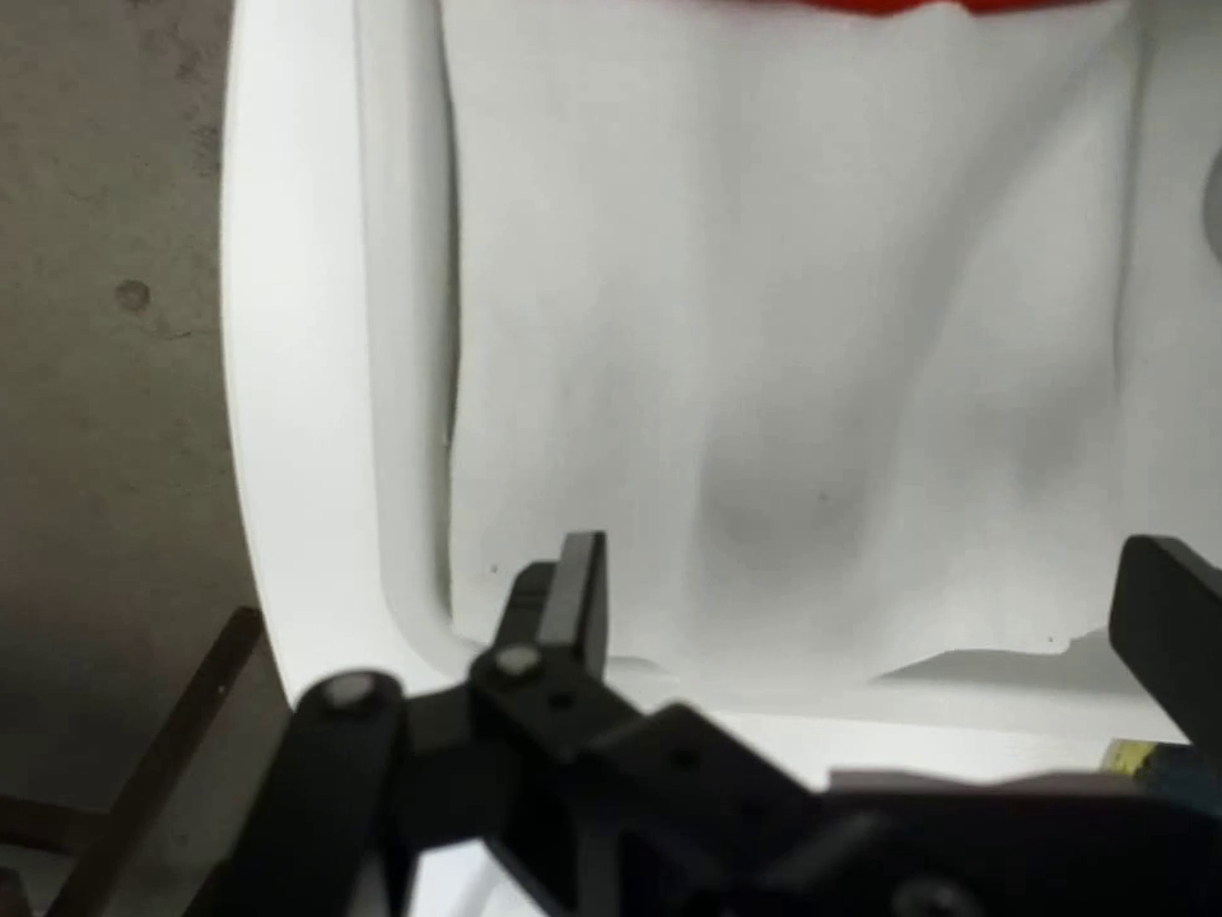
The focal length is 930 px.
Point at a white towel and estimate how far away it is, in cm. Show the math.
Position in the image: (789, 192)
Opposite edges: (460, 345), (1114, 345)
Span in pixels = 1114 - 460 = 654 px
True span ≈ 14.0 cm
Distance = focal length * true span / span in pixels = 930 * 14.0 / 654 = 19.9 cm
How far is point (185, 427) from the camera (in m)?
1.09
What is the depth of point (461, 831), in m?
0.11
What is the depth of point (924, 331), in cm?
19.0
